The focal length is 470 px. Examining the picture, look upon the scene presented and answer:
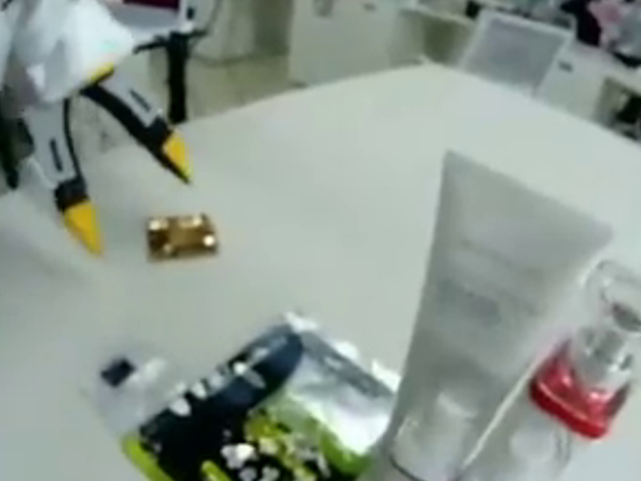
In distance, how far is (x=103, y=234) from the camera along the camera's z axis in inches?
16.22

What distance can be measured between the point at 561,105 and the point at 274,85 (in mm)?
1895

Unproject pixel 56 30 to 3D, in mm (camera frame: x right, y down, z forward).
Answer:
(-162, -137, 241)

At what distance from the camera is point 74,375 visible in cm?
27.9

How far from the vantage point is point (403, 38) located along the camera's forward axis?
257.8 cm

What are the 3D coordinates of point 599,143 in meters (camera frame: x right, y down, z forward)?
(0.559, -0.208, 0.817)

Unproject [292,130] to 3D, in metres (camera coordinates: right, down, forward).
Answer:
(-0.038, -0.155, 0.648)

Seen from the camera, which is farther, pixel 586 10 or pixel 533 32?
pixel 586 10

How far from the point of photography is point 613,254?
47.5 cm

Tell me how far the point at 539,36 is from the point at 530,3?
8.873ft

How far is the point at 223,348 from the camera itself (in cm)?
31.5

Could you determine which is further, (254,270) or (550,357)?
(254,270)

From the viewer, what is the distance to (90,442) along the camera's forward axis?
0.24 meters

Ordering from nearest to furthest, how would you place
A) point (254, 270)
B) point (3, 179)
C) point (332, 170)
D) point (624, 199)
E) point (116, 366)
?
1. point (116, 366)
2. point (254, 270)
3. point (332, 170)
4. point (624, 199)
5. point (3, 179)

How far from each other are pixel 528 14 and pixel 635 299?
4.53 m

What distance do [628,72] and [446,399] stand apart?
2911 mm

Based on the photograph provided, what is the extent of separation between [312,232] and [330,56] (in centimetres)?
271.7

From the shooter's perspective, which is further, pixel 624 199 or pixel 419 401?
pixel 624 199

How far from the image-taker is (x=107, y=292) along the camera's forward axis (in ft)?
1.14

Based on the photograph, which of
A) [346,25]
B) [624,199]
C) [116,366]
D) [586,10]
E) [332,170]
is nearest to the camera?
[116,366]

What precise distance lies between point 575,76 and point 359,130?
193.5 centimetres

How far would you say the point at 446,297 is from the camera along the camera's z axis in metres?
0.17

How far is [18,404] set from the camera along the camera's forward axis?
252 mm
